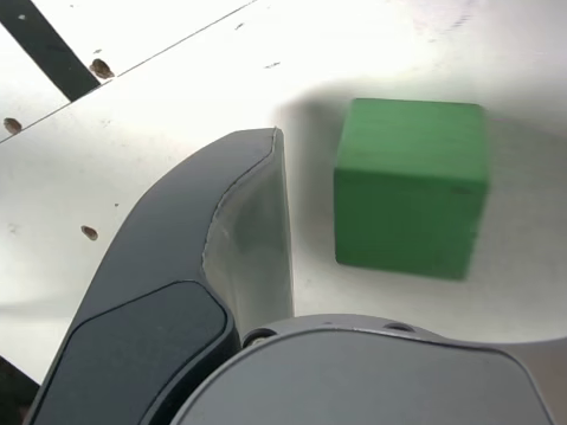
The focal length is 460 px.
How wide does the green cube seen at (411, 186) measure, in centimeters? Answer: 3.9 centimeters
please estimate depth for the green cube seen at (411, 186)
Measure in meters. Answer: 0.122 meters
